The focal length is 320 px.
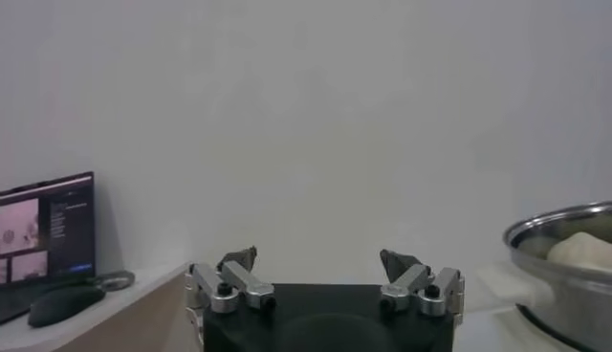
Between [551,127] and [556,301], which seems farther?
[551,127]

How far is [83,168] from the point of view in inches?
31.37

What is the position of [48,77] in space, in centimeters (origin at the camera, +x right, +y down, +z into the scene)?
(-66.3, -26.5, 80.4)

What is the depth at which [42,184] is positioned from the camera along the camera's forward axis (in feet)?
2.579

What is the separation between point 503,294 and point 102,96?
2.977ft

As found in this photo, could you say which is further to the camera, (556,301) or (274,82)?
(274,82)

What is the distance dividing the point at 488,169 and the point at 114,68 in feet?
2.956

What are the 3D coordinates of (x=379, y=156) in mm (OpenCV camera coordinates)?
(158, -54, 685)

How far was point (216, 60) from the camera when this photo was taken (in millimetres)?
735

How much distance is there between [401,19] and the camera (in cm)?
67.2

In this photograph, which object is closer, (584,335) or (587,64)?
(584,335)

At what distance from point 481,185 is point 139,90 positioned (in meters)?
0.816

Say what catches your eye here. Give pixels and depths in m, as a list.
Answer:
- steamer [559,230]: 0.417 m

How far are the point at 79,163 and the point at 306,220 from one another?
600mm

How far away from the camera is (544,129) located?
63.4cm

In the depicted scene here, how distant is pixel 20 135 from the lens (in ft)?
2.694

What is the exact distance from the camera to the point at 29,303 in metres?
0.588

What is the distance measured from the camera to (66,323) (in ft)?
1.484
